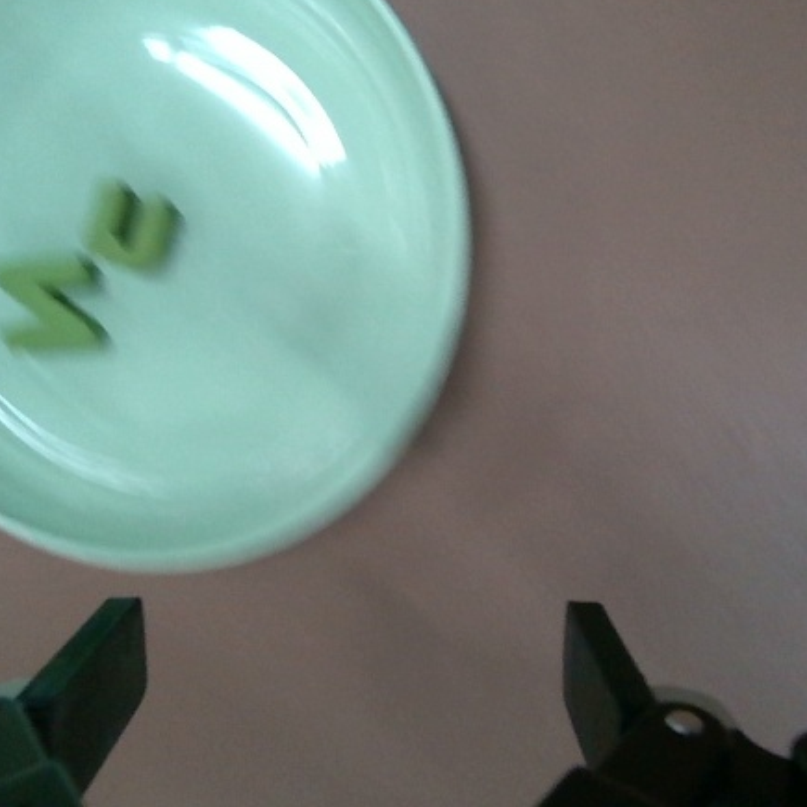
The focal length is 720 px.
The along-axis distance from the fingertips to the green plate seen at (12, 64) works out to 2.5 in.
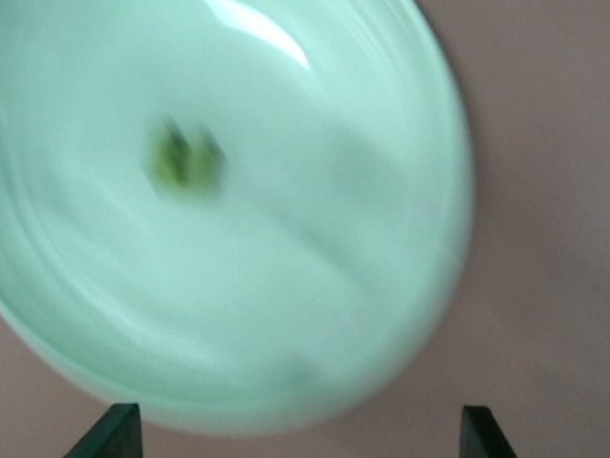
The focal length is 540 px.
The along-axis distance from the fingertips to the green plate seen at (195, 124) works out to 1.7 in.
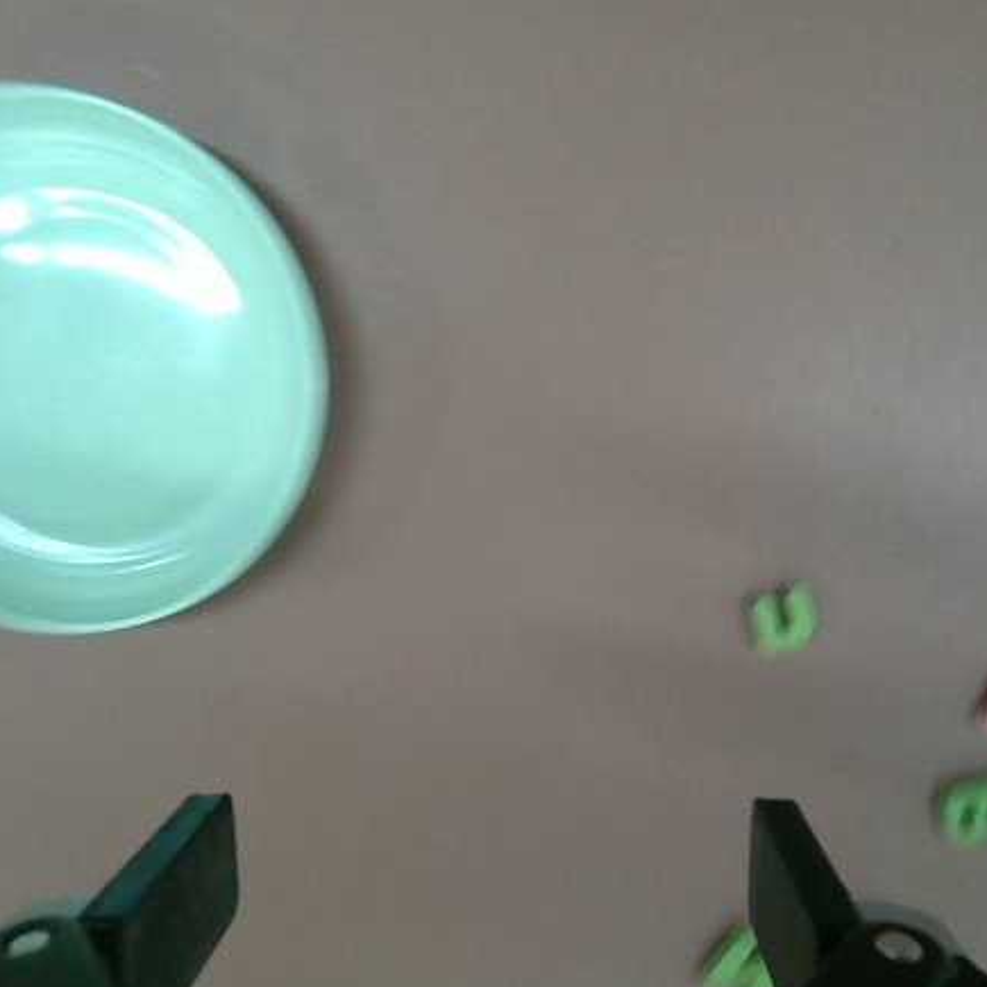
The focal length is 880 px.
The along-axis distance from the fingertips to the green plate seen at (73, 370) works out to 7.3 in.
